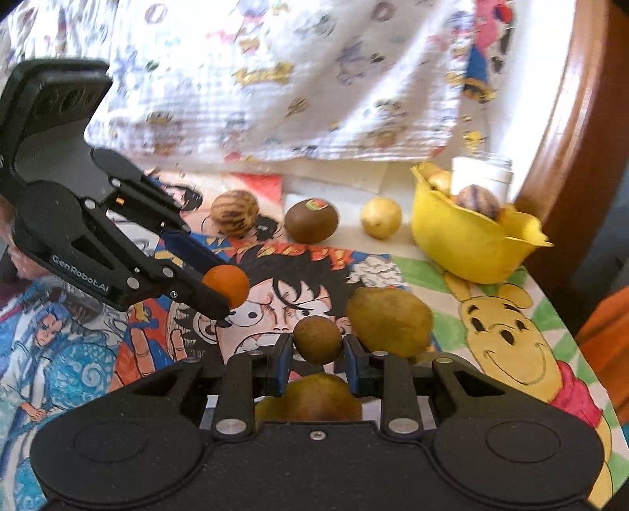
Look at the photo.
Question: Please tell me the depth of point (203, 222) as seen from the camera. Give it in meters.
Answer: 0.321 m

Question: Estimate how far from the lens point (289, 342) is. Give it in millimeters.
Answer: 135 mm

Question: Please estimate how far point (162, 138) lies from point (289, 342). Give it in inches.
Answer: 13.2 in

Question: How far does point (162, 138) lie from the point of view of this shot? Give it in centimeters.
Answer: 31.9 cm

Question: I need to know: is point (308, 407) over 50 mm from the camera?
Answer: yes

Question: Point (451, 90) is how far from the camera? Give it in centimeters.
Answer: 33.2 cm

